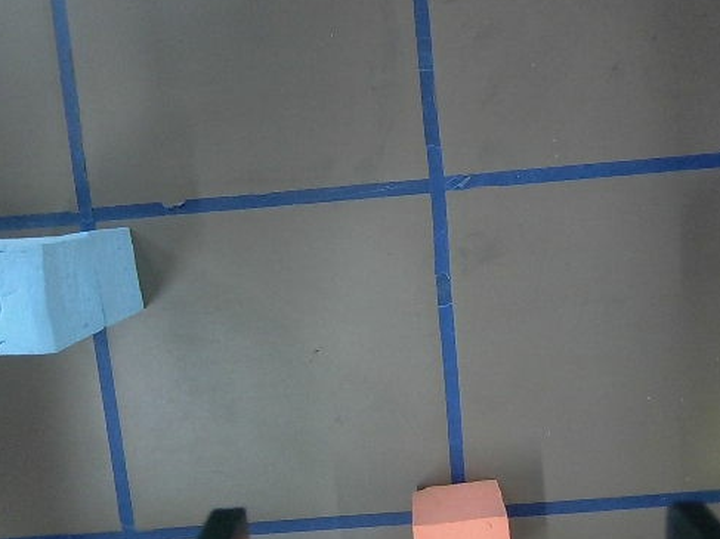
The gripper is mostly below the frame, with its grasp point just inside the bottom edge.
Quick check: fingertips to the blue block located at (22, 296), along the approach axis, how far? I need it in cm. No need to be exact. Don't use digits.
twenty-one centimetres
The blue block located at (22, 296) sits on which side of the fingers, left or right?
left
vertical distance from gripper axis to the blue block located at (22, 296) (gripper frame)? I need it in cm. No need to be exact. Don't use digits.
up by two centimetres
